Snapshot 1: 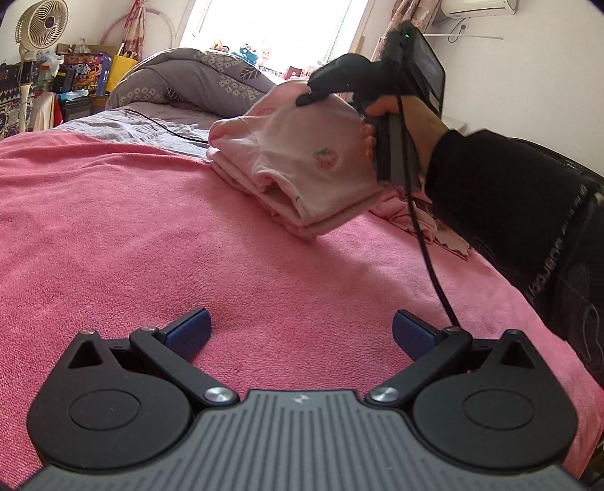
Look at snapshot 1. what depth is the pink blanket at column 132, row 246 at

17.0 cm.

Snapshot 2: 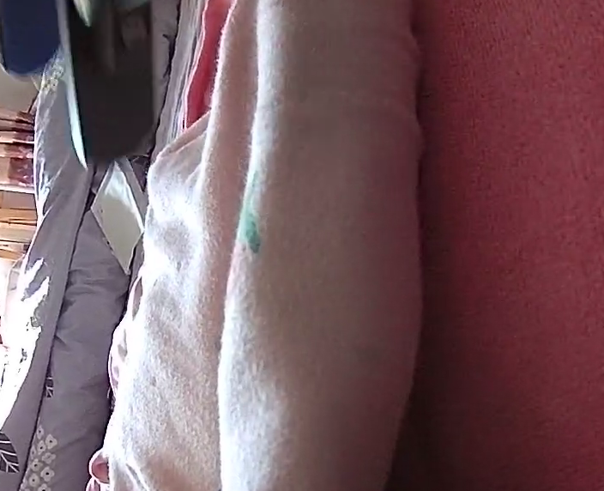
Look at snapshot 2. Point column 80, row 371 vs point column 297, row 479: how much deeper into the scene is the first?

80.0 cm.

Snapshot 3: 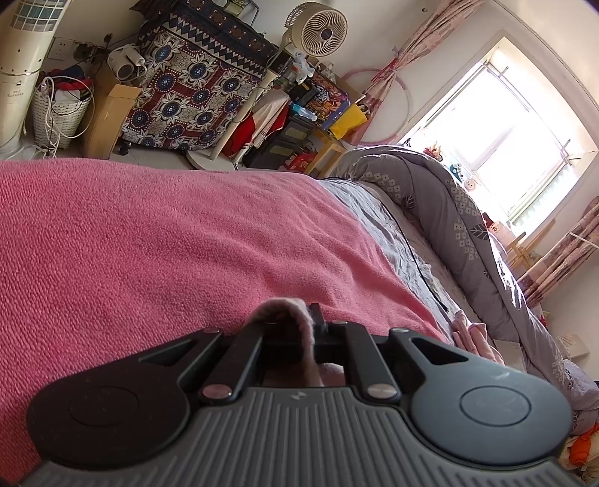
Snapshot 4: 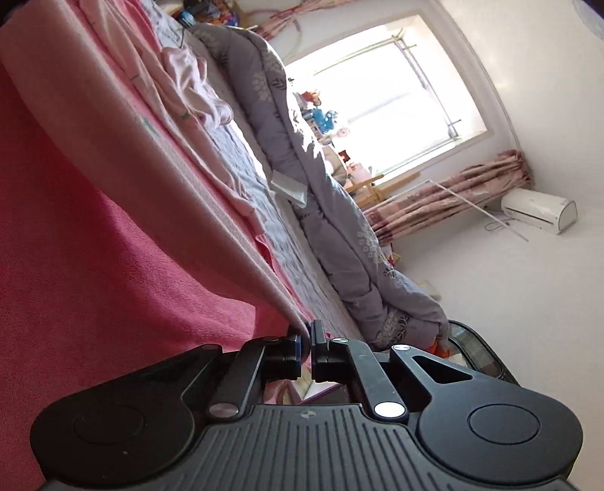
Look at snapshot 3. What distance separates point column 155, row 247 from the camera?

9.9 cm.

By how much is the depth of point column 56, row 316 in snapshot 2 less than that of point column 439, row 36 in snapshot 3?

80.5 cm.

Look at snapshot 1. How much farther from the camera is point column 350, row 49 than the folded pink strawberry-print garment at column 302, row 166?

179.2 cm.

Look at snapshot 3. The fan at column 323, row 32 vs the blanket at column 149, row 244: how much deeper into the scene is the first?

85.3 cm.

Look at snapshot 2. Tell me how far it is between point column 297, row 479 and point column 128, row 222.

80.0 cm.

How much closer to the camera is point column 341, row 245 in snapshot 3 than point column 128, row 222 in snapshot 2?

59.1 cm.

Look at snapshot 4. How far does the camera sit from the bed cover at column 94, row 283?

13.3 cm.

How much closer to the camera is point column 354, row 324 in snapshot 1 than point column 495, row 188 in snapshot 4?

204.0 cm.

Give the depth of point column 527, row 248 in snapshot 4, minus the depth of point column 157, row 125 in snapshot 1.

116.0 cm.

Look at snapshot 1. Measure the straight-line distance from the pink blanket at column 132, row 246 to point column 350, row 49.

266.7 cm.

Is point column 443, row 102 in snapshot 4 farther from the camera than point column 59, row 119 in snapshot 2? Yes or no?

Yes.

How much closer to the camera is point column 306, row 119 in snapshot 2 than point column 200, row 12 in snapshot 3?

54.6 cm.

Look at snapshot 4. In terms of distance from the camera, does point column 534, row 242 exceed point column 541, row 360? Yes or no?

Yes.

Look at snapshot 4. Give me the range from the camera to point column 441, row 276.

208.0 cm.

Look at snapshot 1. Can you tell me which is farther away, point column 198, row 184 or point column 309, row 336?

Point column 198, row 184.

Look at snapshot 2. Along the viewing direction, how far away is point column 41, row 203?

99.1 cm.

